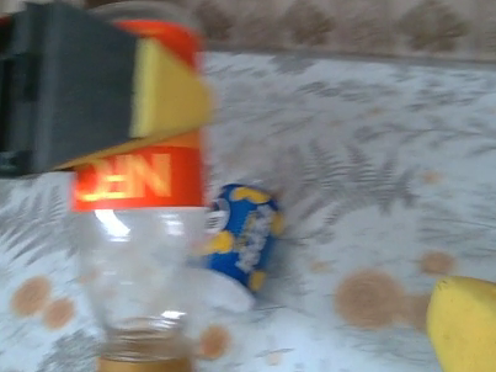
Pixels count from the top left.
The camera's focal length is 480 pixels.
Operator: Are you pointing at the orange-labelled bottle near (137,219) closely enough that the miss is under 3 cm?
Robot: nope
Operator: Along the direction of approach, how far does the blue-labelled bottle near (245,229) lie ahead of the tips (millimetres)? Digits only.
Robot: 211
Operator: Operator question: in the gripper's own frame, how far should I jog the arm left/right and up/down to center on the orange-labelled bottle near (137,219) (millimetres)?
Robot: left 18, down 40
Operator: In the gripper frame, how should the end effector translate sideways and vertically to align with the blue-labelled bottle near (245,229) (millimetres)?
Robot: right 45, down 146
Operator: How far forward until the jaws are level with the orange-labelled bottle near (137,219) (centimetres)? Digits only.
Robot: 8.1
